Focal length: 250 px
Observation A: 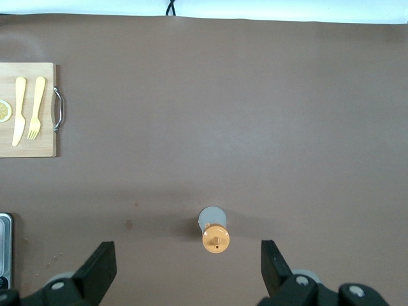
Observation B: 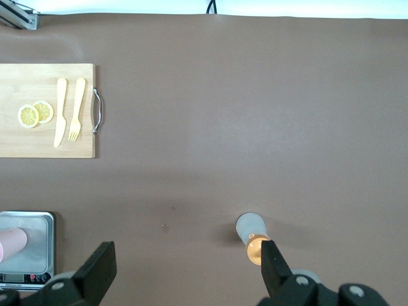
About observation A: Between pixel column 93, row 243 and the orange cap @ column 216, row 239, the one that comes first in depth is the orange cap @ column 216, row 239.
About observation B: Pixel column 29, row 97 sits 63 centimetres from the camera.
